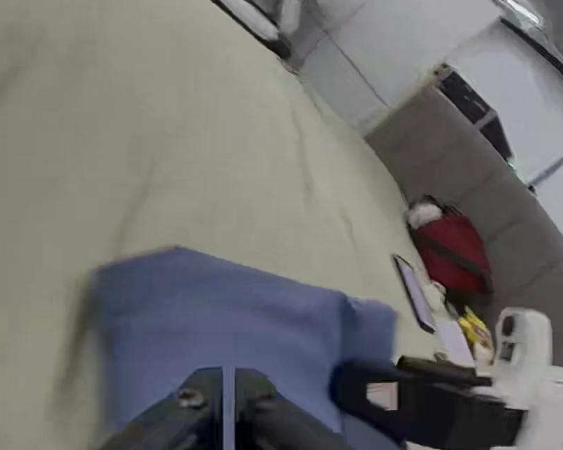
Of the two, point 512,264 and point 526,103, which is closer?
point 512,264

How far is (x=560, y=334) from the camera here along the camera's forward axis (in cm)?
80.8

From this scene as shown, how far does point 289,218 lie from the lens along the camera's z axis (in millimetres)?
465

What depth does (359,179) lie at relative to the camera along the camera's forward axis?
0.94m

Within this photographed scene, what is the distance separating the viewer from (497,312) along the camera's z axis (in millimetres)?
929

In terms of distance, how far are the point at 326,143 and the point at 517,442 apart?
2.487 ft

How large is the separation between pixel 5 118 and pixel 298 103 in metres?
0.80

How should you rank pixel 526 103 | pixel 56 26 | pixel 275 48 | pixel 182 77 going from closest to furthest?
pixel 56 26
pixel 182 77
pixel 275 48
pixel 526 103

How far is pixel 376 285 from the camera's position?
588 mm

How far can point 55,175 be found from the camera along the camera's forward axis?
21.2 cm

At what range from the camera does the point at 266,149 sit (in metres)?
0.54

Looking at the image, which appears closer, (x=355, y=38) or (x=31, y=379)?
(x=31, y=379)

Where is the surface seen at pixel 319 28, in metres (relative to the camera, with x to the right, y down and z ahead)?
(0.389, -1.823, 3.406)

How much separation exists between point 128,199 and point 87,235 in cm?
5.3

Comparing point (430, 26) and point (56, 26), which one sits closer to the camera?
point (56, 26)

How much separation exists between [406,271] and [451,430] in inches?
22.94

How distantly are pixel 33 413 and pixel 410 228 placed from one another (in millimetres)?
1053

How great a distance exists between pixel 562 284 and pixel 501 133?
395.3 centimetres

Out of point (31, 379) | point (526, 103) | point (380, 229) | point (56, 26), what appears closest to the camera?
point (31, 379)

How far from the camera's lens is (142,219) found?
0.26m

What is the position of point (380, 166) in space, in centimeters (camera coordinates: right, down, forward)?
(33.5, -19.1, 130.1)

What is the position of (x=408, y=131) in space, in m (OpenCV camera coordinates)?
(0.457, -0.324, 1.347)

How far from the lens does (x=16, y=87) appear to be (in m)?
0.22
